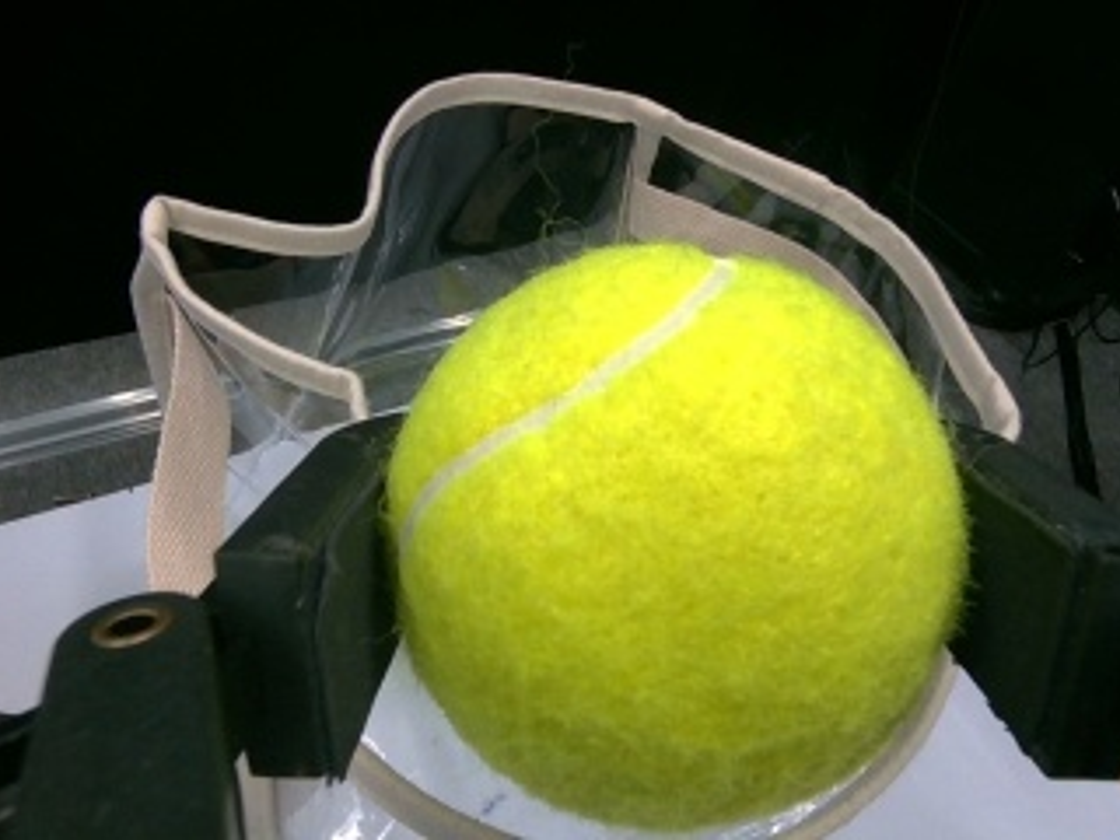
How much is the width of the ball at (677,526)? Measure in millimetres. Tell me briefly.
A gripper closing on the ball at (677,526) needs an opening of about 58 millimeters.
